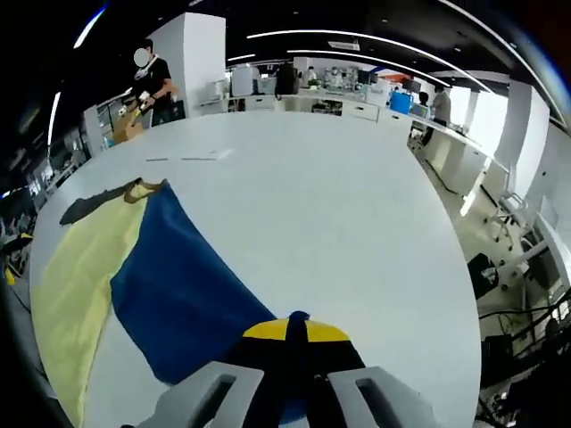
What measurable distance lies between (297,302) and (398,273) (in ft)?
0.375

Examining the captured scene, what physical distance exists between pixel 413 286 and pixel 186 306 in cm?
22.0

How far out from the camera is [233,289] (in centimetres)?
15.9

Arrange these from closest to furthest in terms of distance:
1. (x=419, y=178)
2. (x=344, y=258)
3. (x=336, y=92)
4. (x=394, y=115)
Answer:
(x=344, y=258) < (x=419, y=178) < (x=394, y=115) < (x=336, y=92)

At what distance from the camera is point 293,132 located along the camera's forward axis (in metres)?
0.522

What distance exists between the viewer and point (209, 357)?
3.99 inches

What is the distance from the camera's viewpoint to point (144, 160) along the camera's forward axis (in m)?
0.441

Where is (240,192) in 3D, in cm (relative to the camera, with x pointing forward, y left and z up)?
(28.2, 8.1, 6.2)

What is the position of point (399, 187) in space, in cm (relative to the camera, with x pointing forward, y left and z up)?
(30.9, -20.1, 8.3)

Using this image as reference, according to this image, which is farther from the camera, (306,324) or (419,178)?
(419,178)

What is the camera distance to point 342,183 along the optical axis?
0.306m

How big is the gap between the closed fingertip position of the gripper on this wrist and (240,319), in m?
0.052

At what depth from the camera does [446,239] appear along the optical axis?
216 mm

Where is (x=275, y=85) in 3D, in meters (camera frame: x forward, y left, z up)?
(1.679, 0.199, 1.682)

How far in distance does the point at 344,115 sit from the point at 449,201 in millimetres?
1624

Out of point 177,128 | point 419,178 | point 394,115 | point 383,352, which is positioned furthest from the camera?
point 394,115

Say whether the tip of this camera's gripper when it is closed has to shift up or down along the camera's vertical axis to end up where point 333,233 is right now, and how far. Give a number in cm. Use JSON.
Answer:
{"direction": "up", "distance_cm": 5.3}

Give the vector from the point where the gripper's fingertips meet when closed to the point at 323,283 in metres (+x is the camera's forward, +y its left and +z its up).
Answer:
(0.046, -0.018, 0.005)

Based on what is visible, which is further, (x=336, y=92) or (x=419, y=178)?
(x=336, y=92)

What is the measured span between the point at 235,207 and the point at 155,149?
555 mm

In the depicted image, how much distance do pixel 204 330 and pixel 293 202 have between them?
198 millimetres

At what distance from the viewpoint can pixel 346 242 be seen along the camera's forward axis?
0.211 m

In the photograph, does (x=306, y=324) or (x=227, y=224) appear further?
(x=227, y=224)

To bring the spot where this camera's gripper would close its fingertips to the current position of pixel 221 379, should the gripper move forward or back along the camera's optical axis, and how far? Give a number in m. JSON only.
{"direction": "back", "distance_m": 0.078}

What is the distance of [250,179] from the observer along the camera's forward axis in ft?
1.011

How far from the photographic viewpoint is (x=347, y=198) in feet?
0.900

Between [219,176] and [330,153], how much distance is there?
24.6cm
